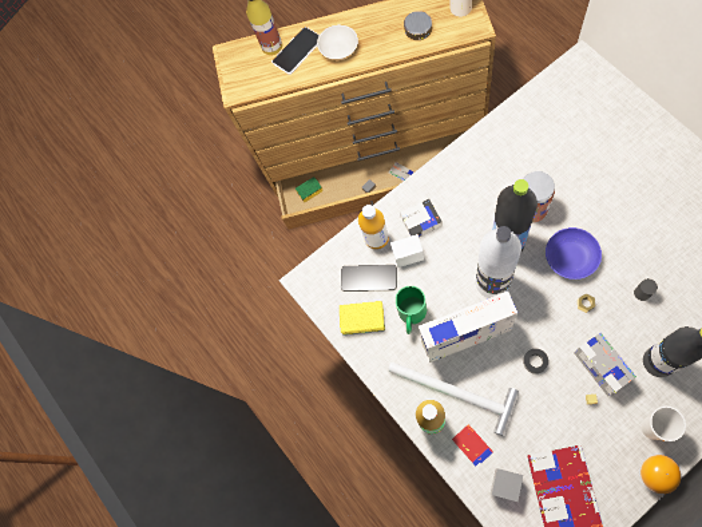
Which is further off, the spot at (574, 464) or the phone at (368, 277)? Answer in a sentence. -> I'd go with the phone at (368, 277).
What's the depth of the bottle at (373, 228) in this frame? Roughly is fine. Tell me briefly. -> 146 centimeters, roughly.
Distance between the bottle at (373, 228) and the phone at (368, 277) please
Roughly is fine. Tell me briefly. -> Looks like 14 centimeters.
